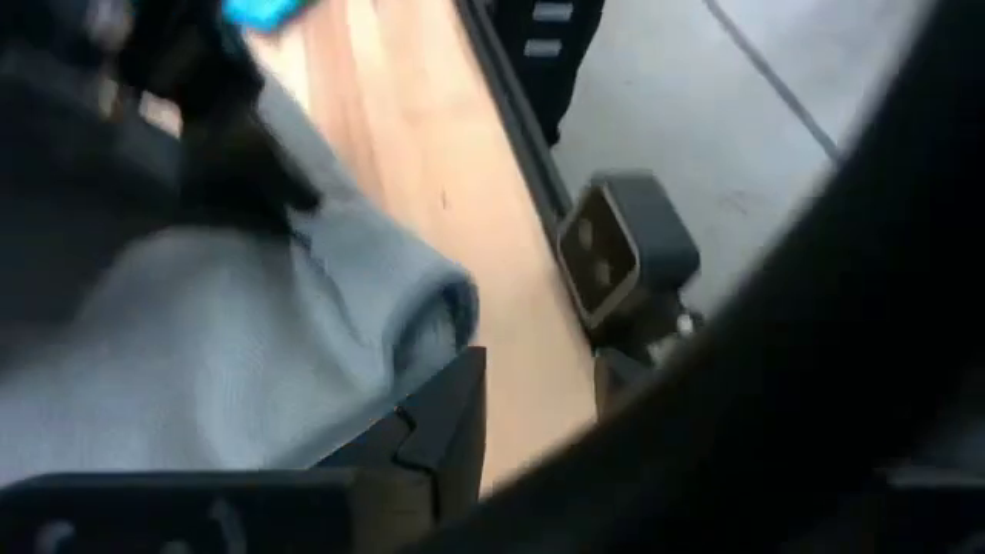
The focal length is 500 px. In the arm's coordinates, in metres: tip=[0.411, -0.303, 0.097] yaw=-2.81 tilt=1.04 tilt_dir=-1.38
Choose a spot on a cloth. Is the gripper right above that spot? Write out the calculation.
Cloth: at (248, 343)
Where the gripper would land: (472, 475)
Error right in the image ≈ -0.076 m
Error up in the image ≈ 0.026 m
Image right, in the arm's axes = (cos(yaw), sin(yaw)) = (cos(-2.81), sin(-2.81)) = (-0.946, -0.326)
Image up, in the arm's axes = (-sin(yaw), cos(yaw)) = (0.326, -0.946)
Move = error right × image right + error up × image up = -0.076 × (-0.946, -0.326) + 0.026 × (0.326, -0.946) = (0.080, 0.000) m
Target = tip + move = (0.411, -0.303) + (0.080, 0.000) = (0.491, -0.303) m
Length of the move = √(0.080² + 0.000²) = 0.080 m
Lined up (within 0.02 m)? 0.080 ≥ 0.02, so no
